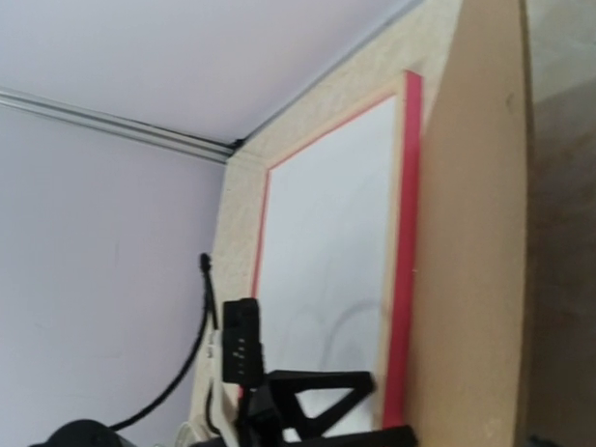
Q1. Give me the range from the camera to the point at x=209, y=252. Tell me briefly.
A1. Depth: 99.0cm.

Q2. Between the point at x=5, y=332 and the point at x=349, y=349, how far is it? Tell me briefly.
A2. I get 65.6cm.

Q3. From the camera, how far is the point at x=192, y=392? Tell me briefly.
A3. Somewhere near 90.7cm.

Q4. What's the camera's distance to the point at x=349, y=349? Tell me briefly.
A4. Its depth is about 45.1cm.

